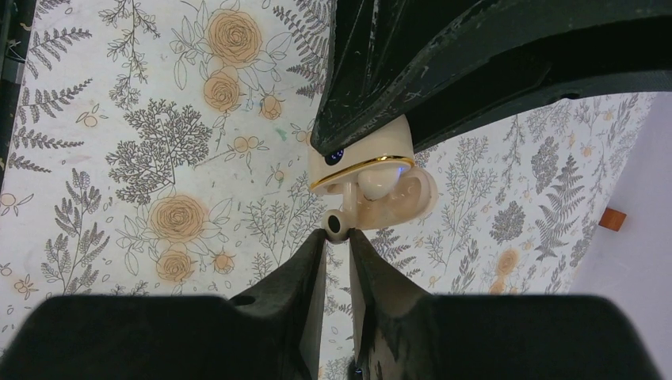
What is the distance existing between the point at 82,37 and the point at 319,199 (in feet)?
0.687

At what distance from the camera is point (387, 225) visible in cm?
15.2

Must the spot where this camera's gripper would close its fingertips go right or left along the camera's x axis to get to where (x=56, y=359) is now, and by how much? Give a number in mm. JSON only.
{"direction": "left", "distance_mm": 24}

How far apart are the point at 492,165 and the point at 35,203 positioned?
427 mm

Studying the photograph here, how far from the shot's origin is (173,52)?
242 mm

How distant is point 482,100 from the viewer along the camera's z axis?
0.118 metres

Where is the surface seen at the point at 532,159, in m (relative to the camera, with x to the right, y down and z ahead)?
(0.245, -0.044, 0.431)

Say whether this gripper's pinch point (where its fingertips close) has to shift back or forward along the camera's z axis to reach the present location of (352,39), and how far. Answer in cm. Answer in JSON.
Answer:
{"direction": "back", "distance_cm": 2.9}

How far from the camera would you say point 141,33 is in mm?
231

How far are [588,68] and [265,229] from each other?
261 millimetres

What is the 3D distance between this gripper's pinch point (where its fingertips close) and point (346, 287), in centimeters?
22.8

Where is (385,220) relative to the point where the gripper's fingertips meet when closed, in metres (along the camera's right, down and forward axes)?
(0.021, -0.007, 0.001)

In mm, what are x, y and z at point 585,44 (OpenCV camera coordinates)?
(69, -42, 95)

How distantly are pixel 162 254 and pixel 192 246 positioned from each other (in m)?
0.023

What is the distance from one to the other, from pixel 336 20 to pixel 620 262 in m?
0.614

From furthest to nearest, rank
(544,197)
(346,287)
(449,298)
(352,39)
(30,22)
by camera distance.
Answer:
(544,197) → (346,287) → (30,22) → (352,39) → (449,298)

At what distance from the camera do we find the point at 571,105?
17.15 inches

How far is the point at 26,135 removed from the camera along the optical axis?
0.220m

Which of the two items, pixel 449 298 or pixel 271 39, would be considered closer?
pixel 449 298

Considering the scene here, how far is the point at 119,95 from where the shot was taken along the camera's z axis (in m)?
0.235

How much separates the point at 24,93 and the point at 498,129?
0.423 metres

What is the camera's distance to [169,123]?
0.253m

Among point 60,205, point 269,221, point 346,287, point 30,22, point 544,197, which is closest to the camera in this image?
point 30,22

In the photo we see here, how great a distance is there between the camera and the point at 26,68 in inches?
8.34

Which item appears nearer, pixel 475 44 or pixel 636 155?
pixel 475 44

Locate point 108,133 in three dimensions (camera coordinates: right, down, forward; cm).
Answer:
(-16.2, -4.3, 23.9)
